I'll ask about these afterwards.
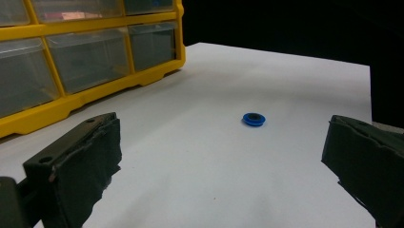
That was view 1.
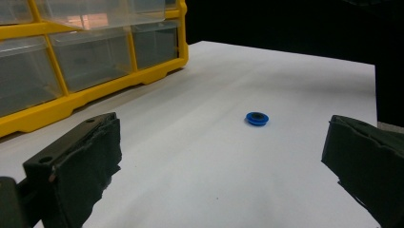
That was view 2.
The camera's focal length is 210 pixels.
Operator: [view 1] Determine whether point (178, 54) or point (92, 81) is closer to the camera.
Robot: Point (92, 81).
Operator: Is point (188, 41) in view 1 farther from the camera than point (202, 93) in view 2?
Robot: Yes.
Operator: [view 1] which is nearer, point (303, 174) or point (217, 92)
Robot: Point (303, 174).
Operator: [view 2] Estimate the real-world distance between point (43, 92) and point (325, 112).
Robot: Approx. 0.390 m.
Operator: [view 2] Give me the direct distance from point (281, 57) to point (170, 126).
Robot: Approx. 0.406 m.
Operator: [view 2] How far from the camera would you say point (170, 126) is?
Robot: Approx. 0.271 m.
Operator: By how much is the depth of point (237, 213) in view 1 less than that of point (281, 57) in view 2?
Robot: 0.380 m.
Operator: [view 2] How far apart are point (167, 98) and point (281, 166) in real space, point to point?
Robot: Approx. 0.207 m.
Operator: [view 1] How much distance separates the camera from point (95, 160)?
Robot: Approx. 0.073 m.
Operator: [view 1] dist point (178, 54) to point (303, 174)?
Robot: Approx. 0.349 m.
